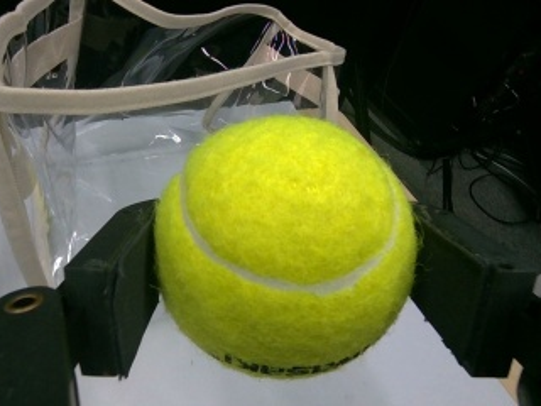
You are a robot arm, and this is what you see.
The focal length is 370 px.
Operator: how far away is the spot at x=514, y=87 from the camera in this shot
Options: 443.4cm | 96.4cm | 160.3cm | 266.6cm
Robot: 160.3cm
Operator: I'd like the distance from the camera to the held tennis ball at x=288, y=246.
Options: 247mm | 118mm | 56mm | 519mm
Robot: 56mm
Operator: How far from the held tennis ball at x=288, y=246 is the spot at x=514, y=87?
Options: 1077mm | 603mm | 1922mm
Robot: 1922mm
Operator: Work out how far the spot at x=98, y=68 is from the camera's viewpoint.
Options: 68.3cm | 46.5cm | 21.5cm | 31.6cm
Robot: 31.6cm
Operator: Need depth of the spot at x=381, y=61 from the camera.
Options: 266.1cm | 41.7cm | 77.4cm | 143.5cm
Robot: 143.5cm
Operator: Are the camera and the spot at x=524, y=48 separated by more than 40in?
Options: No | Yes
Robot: Yes
